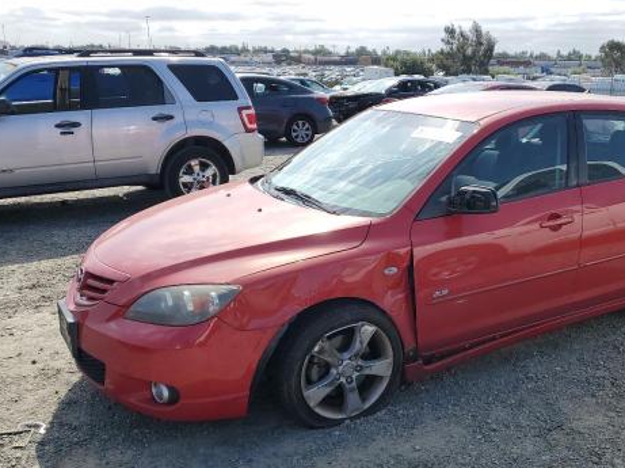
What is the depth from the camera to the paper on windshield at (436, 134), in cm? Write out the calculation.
Opposite edges: (412, 132), (460, 137)
Physical size parallel to the image plane: about 28.0 cm
Apparent size = sqrt((460 - 412)^2 + (137 - 132)^2) = 48 px
Focal length: about 740 px
Depth = focal length * physical size / apparent size = 740 * 28.0 / 48 = 431.7 cm
